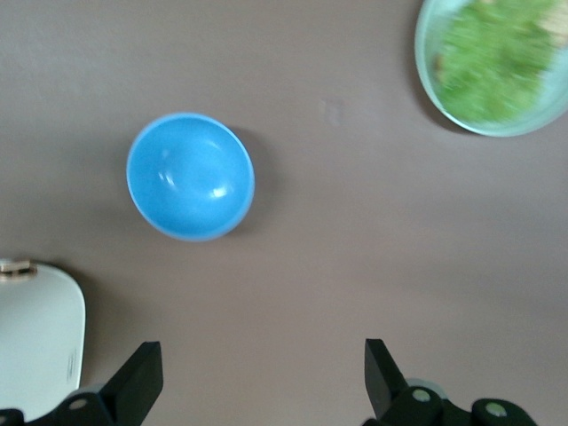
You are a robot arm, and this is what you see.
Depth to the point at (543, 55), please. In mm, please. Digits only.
347

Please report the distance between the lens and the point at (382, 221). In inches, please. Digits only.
17.3

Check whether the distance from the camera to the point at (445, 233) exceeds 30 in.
Nope.

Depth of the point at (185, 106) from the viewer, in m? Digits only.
0.401

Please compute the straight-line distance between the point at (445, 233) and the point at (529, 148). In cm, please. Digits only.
14.4

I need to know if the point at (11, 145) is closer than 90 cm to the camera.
Yep.

